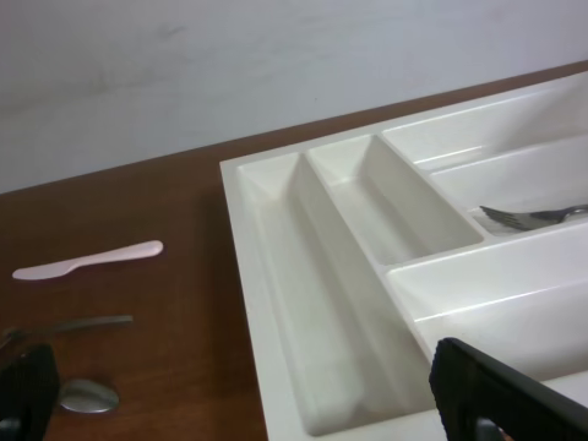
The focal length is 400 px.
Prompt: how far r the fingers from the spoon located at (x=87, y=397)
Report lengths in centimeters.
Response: About 23.5cm.

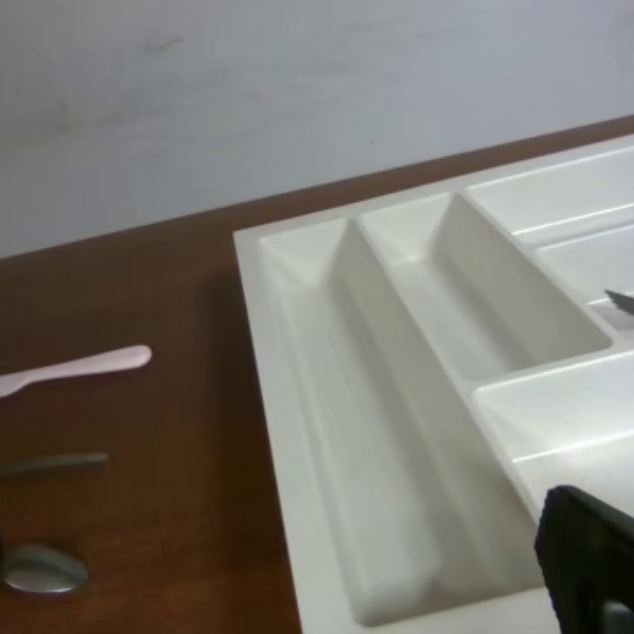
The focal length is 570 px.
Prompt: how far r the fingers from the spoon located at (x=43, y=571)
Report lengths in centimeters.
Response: About 23.4cm.

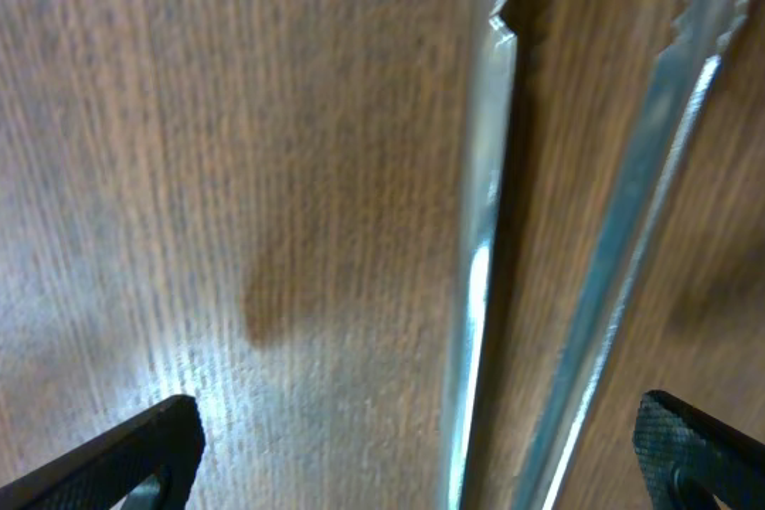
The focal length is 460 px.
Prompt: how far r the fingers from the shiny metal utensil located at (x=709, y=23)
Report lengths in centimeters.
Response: About 9.3cm.

